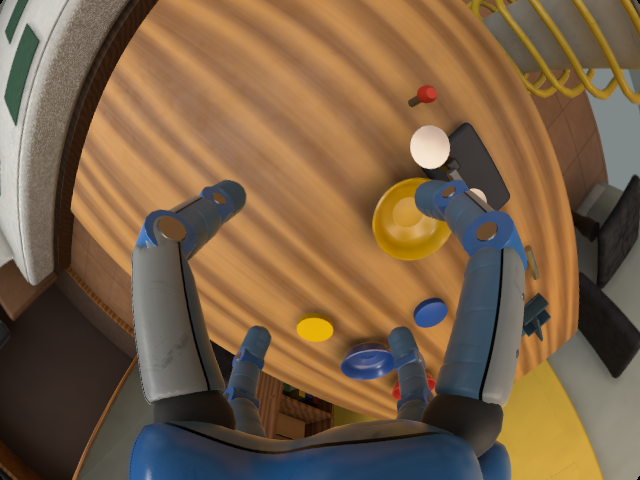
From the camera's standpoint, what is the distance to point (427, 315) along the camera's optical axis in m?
0.377

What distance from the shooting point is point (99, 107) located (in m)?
0.239

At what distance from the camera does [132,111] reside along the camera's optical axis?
25.0cm

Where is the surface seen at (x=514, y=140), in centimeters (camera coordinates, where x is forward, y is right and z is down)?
(25.0, 28.8, -14.7)

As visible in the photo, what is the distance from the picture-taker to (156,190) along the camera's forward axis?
0.309 meters

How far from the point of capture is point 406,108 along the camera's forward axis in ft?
0.824

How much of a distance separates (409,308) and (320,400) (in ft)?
4.221

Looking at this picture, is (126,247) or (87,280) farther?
(87,280)

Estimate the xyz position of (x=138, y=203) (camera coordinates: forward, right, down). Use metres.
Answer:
(0.319, -0.305, -0.061)

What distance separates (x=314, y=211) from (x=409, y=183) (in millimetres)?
129

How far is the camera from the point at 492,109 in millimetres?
236

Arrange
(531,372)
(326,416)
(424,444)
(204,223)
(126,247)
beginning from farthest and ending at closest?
(326,416) > (531,372) > (126,247) > (204,223) > (424,444)

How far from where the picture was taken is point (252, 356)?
139mm

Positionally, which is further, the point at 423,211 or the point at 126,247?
the point at 126,247

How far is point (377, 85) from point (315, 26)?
0.109m

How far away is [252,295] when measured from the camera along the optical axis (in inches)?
15.31

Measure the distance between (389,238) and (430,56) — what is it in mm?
252

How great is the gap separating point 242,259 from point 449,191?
1.067ft

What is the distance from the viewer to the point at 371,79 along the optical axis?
23.8 centimetres

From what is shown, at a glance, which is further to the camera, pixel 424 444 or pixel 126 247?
pixel 126 247

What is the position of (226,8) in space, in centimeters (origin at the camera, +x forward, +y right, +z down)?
(19.1, -12.2, -30.3)

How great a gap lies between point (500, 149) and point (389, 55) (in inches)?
8.00

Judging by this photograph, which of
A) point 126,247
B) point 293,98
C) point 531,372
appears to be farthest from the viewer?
point 531,372
